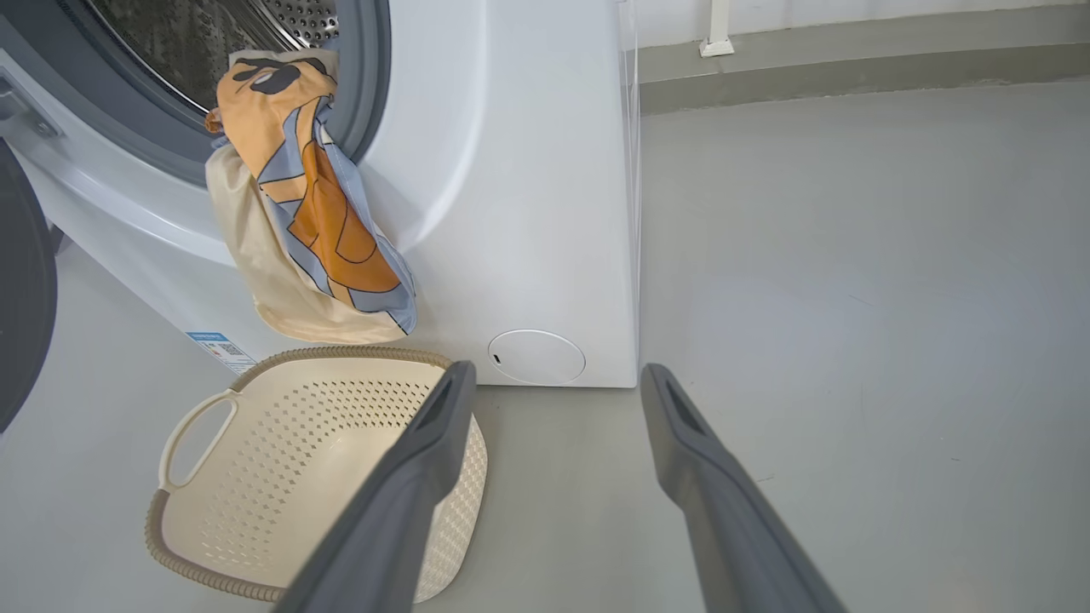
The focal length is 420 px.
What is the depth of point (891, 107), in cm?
79.6
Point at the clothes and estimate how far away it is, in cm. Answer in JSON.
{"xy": [306, 213], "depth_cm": 31.8}
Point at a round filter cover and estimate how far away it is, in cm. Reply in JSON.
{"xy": [537, 356], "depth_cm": 43.6}
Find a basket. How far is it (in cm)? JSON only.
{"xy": [281, 477], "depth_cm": 46.6}
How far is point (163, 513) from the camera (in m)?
0.351
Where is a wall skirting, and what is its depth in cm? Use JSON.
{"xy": [851, 59], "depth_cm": 82.0}
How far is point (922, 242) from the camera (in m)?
0.543
